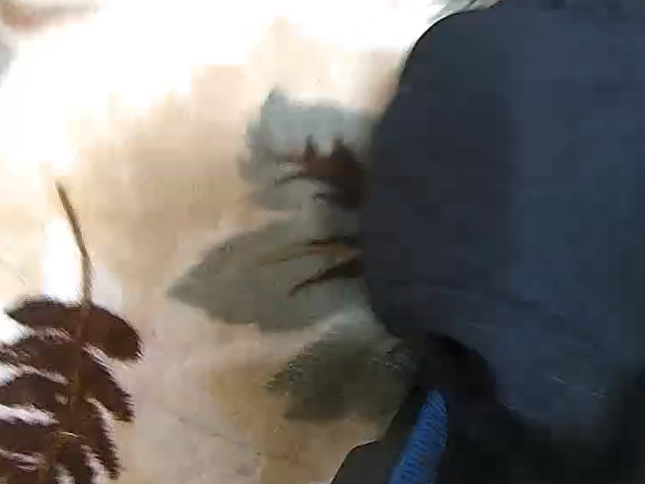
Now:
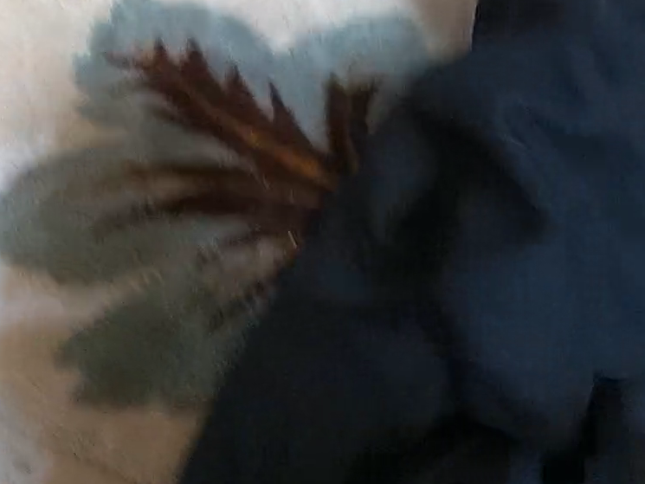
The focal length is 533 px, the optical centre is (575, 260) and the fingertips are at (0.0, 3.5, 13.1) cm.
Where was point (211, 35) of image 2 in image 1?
[351, 129]
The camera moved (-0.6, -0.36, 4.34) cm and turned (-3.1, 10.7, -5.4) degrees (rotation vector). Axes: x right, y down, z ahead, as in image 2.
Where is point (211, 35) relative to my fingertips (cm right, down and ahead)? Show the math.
In image 1: (351, 129)
Lens distortion: too large to triangulate
Estimated depth ~ 11.3 cm
Right of the camera ~ -10.2 cm
Down from the camera ~ -6.3 cm
Offset = (right, down, depth) - fingertips = (-10.2, -6.3, 11.3) - (0.0, 3.5, 13.1) = (-10.2, -9.8, -1.8) cm
Between the fingers? no
